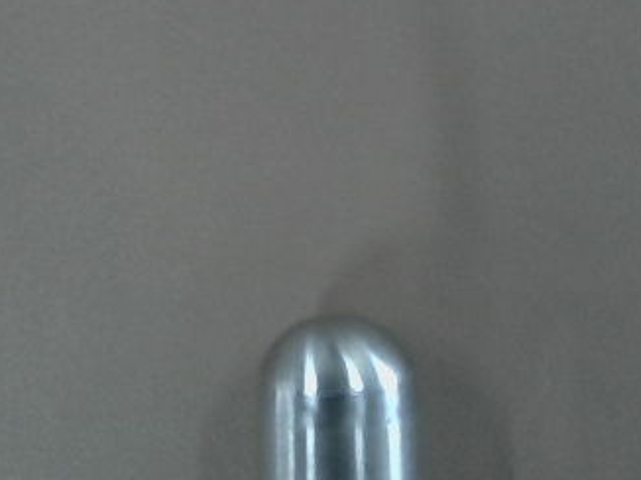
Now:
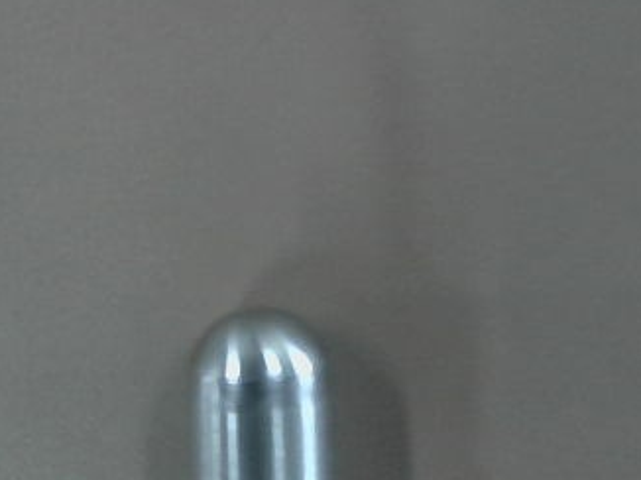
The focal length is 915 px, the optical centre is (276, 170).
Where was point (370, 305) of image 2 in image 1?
[447, 303]
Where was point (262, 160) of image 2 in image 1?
[333, 146]
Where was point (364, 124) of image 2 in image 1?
[444, 109]
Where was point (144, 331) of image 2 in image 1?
[204, 328]
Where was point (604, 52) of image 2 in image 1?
out of view
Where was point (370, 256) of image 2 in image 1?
[448, 251]
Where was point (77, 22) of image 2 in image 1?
out of view
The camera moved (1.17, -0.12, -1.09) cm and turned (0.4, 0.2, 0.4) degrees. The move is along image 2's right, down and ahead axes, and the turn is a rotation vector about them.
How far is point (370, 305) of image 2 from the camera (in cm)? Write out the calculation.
Match in image 1: (447, 303)
Lens distortion: small
Without the rotation = (447, 303) rotated by (-0.4, -0.2, -0.4) degrees = (445, 308)
Parallax in x = 445 − 370 = 75 px
Pixels from centre = 445 − 276 = 169 px
Depth = (focal length × move right − pixels from centre × move ahead) ÷ parallax = (915 × 1.17 − 169 × (-1.09)) ÷ 75 = (1070.55 − (-184.21)) ÷ 75 = 1254.76 ÷ 75 = 16.7 cm
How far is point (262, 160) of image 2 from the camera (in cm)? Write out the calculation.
Match in image 1: (333, 146)
Lens distortion: small
Without the rotation = (333, 146) rotated by (-0.4, -0.2, -0.4) degrees = (330, 152)
Parallax in x = 330 − 262 = 68 px
Pixels from centre = 330 − 276 = 54 px
Depth = (focal length × move right − pixels from centre × move ahead) ÷ parallax = (915 × 1.17 − 54 × (-1.09)) ÷ 68 = (1070.55 − (-58.86)) ÷ 68 = 1129.41 ÷ 68 = 16.6 cm
